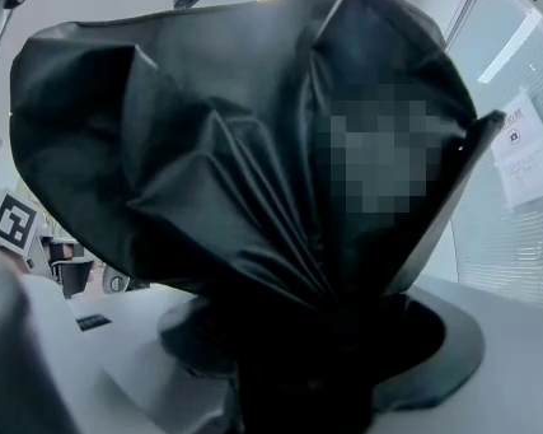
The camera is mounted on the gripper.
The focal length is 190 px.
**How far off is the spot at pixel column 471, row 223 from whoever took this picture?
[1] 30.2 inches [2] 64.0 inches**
1

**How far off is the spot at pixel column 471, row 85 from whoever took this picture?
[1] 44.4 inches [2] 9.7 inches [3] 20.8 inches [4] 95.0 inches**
3

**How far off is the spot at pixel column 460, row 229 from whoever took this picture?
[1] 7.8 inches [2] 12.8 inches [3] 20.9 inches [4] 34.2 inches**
4

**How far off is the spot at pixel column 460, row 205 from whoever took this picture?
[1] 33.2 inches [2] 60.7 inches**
1

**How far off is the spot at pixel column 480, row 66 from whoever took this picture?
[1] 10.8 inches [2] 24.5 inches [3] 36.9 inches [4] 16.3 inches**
4

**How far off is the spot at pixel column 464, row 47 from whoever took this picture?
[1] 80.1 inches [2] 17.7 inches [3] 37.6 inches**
2

